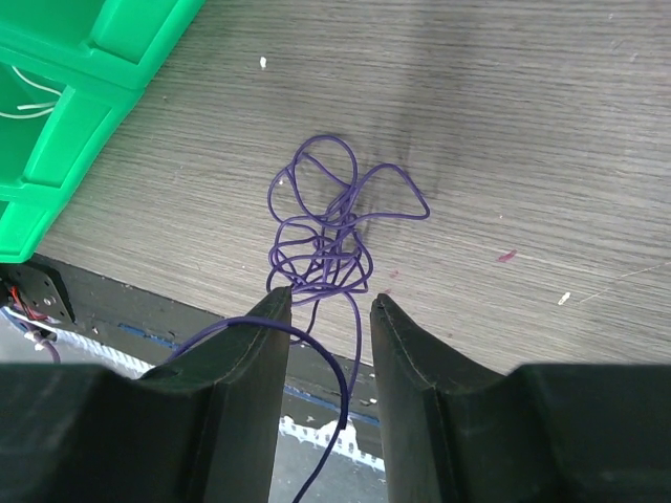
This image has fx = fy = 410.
1. Which object lies further away from the lens, the spot at pixel column 416, row 384 or the spot at pixel column 112, row 24?
A: the spot at pixel column 112, row 24
B: the spot at pixel column 416, row 384
A
2. Which object lies further away from the lens, the spot at pixel column 137, row 124 or the spot at pixel column 642, row 255?
A: the spot at pixel column 137, row 124
B: the spot at pixel column 642, row 255
A
3. Which object lies further away from the lens, the spot at pixel column 172, row 372 or the spot at pixel column 630, row 269?
A: the spot at pixel column 172, row 372
B: the spot at pixel column 630, row 269
B
4. How far does the spot at pixel column 325, row 149 sit from the spot at pixel column 642, row 255?
A: 0.097 metres
B: 0.151 metres
C: 0.234 metres
D: 0.063 metres
B
